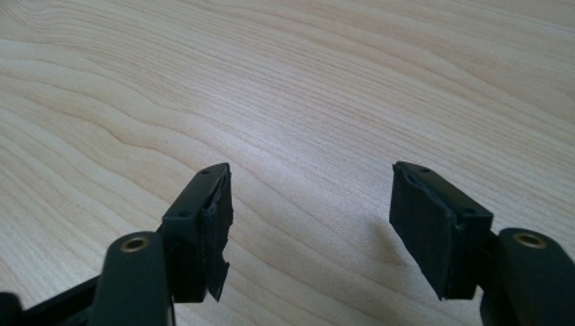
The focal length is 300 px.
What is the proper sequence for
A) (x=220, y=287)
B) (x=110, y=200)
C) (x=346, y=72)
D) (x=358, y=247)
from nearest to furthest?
1. (x=220, y=287)
2. (x=358, y=247)
3. (x=110, y=200)
4. (x=346, y=72)

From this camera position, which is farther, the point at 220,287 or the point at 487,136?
the point at 487,136

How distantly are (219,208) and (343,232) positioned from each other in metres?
0.059

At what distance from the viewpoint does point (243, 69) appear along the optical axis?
16.8cm

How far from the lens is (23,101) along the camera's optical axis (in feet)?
0.572

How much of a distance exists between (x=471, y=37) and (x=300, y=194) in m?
0.133

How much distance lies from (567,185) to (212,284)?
0.143 metres

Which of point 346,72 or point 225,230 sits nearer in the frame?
point 225,230

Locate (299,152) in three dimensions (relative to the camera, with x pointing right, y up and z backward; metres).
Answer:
(0.006, 0.005, -0.139)

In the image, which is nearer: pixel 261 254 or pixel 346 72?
pixel 261 254

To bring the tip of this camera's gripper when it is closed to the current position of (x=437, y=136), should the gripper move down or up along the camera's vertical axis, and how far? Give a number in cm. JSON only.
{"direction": "up", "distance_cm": 1.9}

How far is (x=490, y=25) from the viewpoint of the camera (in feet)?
0.546

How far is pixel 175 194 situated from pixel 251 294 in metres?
0.056

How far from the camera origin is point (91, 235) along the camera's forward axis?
12.8cm

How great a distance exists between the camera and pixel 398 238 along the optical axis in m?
0.116

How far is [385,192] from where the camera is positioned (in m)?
0.126

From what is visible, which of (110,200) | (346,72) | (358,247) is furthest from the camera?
(346,72)

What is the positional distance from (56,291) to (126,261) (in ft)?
0.298

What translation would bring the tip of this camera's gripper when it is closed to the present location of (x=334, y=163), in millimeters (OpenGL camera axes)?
(13, 6, -22)

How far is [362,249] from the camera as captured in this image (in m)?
0.115

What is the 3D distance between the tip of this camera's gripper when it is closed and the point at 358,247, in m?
0.033

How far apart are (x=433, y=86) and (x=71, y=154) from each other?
190 millimetres

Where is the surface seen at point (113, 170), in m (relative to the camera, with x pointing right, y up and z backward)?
(-0.085, -0.004, -0.144)

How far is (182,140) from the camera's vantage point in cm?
14.9

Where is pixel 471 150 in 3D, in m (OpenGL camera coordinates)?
(0.083, 0.006, -0.132)

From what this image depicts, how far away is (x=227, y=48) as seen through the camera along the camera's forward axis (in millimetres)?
179

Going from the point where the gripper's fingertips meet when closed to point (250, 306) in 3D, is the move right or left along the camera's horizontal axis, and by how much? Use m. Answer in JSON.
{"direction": "left", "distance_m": 0.022}
